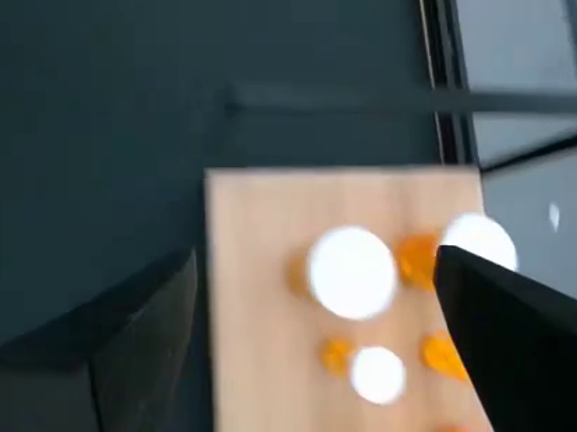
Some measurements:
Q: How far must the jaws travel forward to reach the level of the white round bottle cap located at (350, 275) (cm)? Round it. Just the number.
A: 10
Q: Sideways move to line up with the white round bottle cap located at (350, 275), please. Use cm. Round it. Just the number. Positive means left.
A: -3
